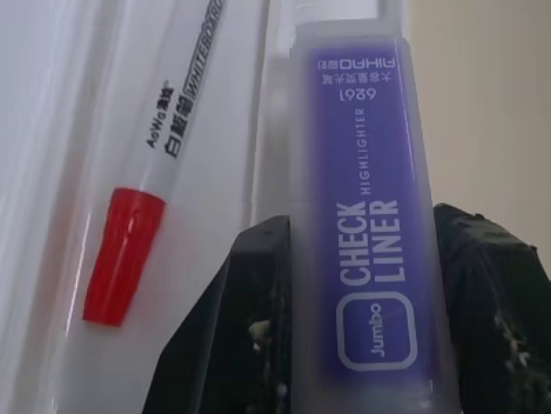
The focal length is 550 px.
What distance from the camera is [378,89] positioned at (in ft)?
0.329

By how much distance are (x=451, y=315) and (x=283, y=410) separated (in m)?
0.031

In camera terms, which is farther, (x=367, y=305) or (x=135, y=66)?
(x=135, y=66)

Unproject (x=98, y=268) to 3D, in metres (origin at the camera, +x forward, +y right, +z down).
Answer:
(0.153, -0.047, 0.016)

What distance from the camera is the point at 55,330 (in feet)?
0.500

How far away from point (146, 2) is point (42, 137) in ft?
0.187

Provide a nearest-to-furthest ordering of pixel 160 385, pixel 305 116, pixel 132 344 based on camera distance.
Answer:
pixel 160 385 < pixel 305 116 < pixel 132 344

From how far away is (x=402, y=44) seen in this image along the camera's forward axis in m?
0.105

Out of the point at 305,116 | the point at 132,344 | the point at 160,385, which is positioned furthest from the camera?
the point at 132,344

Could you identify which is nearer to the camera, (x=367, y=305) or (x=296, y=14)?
(x=367, y=305)

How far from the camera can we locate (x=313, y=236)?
0.090 m

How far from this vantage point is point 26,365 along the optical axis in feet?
0.491

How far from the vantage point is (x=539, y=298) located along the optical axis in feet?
0.217

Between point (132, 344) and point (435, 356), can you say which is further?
point (132, 344)

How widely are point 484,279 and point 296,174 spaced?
0.040 meters

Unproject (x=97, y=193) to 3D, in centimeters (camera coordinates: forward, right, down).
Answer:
(16.3, -5.1, -0.4)

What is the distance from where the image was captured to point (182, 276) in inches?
6.20

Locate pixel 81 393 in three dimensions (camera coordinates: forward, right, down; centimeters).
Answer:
(14.9, -5.0, 4.8)

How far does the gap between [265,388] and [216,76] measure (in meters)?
0.131

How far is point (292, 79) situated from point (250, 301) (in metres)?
0.053

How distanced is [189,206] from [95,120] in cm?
4.0

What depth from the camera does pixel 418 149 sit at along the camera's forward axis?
0.095 meters

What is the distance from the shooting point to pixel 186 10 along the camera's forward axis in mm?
177
